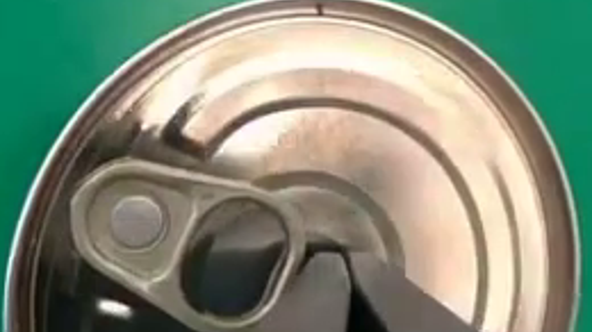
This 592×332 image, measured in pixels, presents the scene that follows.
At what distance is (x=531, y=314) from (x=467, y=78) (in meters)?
0.04

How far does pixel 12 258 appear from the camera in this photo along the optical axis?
0.12 meters

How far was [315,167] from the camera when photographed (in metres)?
0.12

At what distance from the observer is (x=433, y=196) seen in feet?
0.42

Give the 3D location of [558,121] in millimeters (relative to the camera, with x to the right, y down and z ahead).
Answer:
(51, -9, 143)

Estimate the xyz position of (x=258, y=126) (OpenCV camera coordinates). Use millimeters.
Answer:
(-6, -7, 121)

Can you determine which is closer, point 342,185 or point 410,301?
point 410,301

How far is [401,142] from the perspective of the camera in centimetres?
12.6

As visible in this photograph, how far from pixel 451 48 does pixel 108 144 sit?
6.0 cm

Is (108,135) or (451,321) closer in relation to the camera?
(451,321)

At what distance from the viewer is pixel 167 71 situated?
11.8 cm

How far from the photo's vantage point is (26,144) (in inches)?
4.58

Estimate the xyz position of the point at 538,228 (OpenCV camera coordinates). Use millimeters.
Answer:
(43, 11, 131)

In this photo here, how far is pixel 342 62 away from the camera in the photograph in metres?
0.12

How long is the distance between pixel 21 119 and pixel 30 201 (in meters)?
0.01

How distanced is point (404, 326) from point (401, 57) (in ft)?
0.19

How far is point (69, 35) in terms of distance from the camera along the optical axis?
11.6 cm

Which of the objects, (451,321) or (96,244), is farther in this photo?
(96,244)

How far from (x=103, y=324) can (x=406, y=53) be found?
68 millimetres

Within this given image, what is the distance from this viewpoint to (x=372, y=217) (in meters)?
0.13

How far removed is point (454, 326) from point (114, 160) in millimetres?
63
